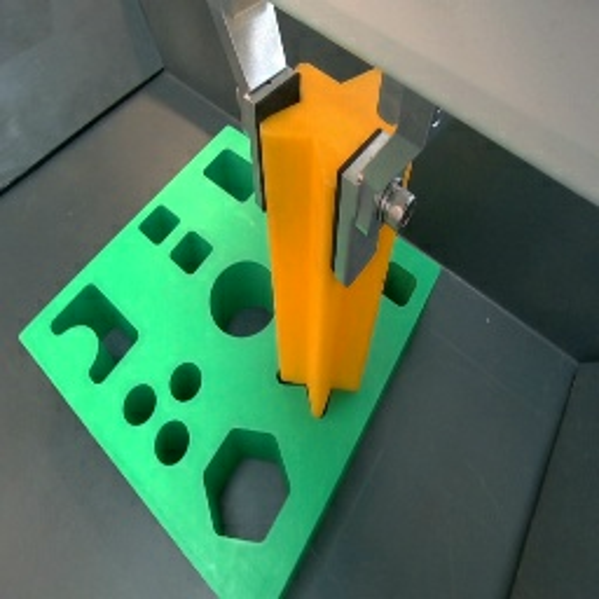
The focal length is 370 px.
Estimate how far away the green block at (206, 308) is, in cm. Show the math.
Physical size ~ 22.4 cm
Edge pixels: (125, 227), (350, 452)
Size in pixels = sqrt((350 - 125)**2 + (452 - 227)**2) = 318 px
Distance from the camera = focal length * physical size / size in pixels = 370 * 22.4 / 318 = 26.1 cm
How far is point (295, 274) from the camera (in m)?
0.16
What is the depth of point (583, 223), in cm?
25.4
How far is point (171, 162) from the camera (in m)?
0.41
